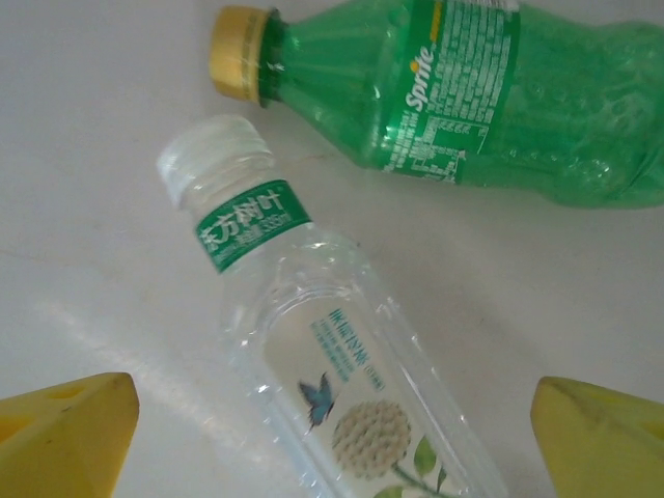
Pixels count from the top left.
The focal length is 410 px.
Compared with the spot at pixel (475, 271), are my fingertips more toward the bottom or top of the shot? Bottom
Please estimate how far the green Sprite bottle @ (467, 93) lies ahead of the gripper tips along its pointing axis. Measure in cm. 5.4 cm
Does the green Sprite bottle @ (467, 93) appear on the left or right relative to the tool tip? Right
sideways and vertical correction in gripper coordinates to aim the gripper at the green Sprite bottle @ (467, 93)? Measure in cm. Right 3.7 cm and up 6.0 cm
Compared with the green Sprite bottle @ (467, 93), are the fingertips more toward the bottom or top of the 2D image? Bottom
